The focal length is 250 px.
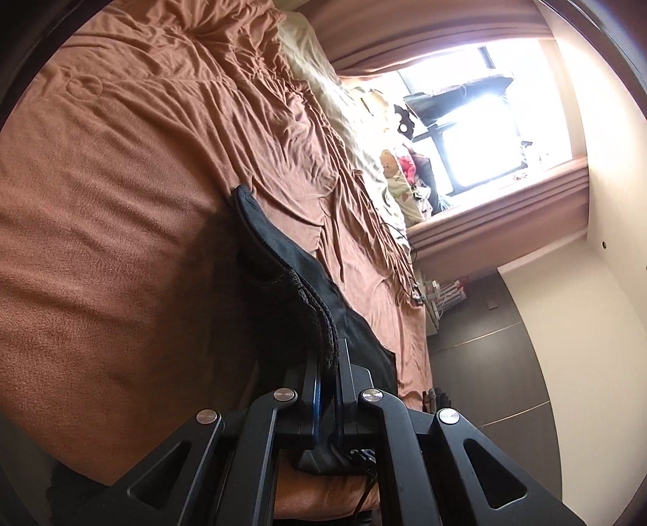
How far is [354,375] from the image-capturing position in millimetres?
93

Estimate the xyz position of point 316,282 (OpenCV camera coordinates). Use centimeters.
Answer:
(-1.4, 0.3, 38.6)

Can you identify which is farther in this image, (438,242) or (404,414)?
(438,242)

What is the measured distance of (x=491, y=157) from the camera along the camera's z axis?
2047 mm

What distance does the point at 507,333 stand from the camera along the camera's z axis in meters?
1.549

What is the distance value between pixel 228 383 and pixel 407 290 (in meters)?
0.830

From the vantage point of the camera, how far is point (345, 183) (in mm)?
711

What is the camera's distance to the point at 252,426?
6.1 cm

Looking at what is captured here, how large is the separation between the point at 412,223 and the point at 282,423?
1991 mm

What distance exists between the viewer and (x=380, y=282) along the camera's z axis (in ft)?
2.466

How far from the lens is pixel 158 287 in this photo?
0.561ft

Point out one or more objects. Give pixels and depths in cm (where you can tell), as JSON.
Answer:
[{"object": "brown blanket", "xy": [121, 202], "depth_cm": 15.3}, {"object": "bright window", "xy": [477, 134]}]

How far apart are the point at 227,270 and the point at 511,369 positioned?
6.411ft

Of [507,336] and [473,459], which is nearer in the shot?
[473,459]

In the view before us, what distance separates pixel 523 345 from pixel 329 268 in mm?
1846

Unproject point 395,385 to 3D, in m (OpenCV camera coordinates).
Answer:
(0.167, 0.249, 0.534)

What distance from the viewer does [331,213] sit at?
24.13 inches

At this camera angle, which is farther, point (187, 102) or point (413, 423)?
point (187, 102)
